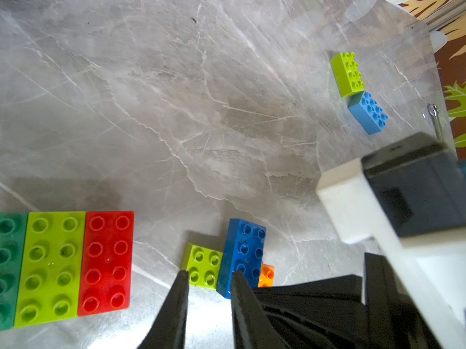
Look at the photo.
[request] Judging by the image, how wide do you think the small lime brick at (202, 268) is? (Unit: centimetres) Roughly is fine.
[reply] 4 centimetres
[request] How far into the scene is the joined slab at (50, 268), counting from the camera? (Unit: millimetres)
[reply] 124 millimetres
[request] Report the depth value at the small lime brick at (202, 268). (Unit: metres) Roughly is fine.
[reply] 0.18 metres
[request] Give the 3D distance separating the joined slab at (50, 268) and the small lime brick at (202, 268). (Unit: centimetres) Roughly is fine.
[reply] 11 centimetres
